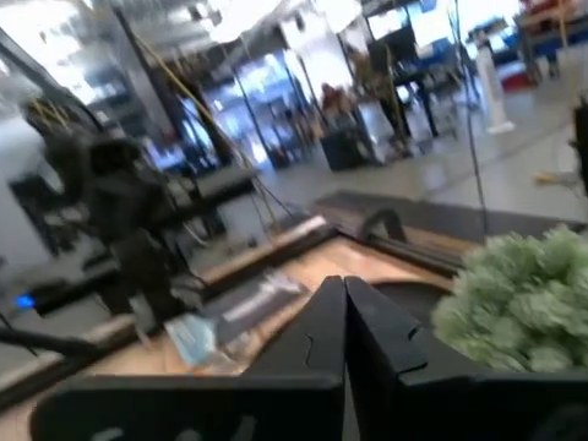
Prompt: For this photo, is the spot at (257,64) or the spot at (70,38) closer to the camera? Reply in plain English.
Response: Between the spot at (257,64) and the spot at (70,38), the one that comes first in depth is the spot at (70,38).

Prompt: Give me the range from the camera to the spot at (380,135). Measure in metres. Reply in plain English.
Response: Judging by eye, the spot at (380,135) is 5.38 m from the camera.

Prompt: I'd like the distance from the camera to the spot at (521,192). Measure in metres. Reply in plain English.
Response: The z-distance from the camera to the spot at (521,192) is 2.92 m.

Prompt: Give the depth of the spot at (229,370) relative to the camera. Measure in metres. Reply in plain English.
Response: The distance between the lens and the spot at (229,370) is 0.52 m.

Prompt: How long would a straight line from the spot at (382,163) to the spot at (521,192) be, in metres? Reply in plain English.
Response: The spot at (382,163) and the spot at (521,192) are 2.66 m apart.

